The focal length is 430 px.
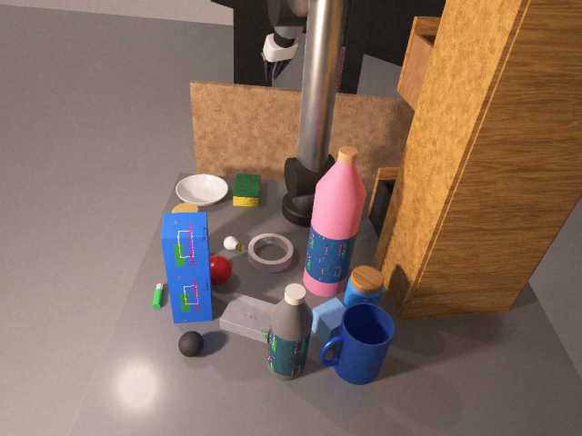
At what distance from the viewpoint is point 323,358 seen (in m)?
0.679

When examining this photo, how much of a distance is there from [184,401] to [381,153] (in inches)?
38.19

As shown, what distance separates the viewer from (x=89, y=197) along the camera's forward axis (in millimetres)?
2256

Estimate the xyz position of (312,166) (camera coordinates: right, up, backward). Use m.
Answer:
(0.047, 0.113, -0.940)

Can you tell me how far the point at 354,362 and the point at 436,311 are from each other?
0.236 m

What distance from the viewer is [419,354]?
2.516 feet

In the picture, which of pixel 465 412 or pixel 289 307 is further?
pixel 465 412

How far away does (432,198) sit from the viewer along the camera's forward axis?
68.1 cm

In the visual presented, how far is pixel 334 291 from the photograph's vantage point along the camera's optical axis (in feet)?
2.782

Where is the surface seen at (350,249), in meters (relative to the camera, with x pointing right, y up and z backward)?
(0.111, -0.058, -0.791)

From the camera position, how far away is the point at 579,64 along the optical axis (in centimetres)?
52.9

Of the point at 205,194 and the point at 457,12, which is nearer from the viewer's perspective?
the point at 457,12

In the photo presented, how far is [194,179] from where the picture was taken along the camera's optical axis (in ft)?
3.611

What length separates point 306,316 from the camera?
632mm

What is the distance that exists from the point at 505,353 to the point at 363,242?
364 millimetres

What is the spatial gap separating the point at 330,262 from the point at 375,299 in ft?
0.351

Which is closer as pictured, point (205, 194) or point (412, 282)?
point (412, 282)
